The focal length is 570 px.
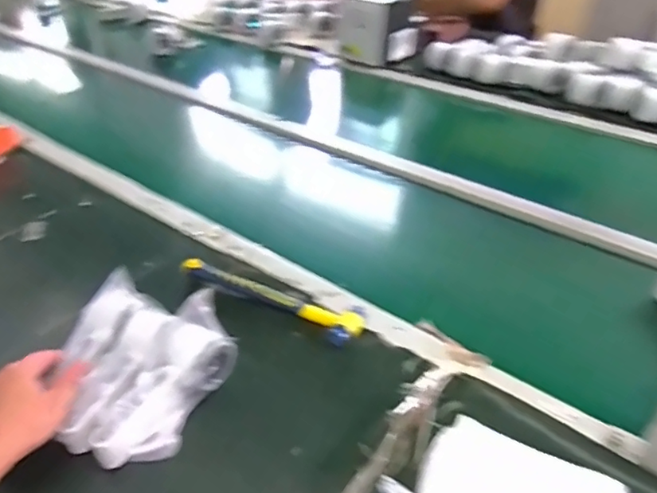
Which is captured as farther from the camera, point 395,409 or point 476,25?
point 476,25

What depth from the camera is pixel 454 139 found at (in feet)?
6.654

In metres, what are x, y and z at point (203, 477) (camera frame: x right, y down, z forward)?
(-0.149, 0.273, 0.654)

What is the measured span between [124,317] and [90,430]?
0.438 ft

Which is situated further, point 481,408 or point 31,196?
point 31,196

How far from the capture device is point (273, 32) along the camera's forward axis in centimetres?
144.8

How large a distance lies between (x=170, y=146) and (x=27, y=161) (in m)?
1.183

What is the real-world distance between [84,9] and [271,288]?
1.790m

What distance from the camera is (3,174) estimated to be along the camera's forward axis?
3.217 ft

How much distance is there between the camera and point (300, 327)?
0.692 metres

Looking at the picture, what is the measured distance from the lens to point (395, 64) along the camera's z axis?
1.403 metres

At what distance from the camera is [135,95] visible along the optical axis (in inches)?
75.11

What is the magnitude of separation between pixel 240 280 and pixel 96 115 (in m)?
1.419

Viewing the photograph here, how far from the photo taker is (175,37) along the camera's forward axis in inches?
57.09

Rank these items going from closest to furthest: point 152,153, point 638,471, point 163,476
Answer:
1. point 638,471
2. point 163,476
3. point 152,153

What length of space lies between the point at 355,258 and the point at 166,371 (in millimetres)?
1241

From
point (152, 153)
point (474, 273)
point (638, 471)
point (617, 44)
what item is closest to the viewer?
point (638, 471)

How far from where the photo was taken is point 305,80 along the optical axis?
7.074 feet

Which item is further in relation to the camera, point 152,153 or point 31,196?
point 152,153

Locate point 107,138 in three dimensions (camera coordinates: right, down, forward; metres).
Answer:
(-0.789, -0.380, 1.971)

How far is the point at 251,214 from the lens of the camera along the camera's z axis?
5.700ft

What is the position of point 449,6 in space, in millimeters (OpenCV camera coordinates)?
(299, -608, 1510)

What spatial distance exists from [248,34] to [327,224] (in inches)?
23.47
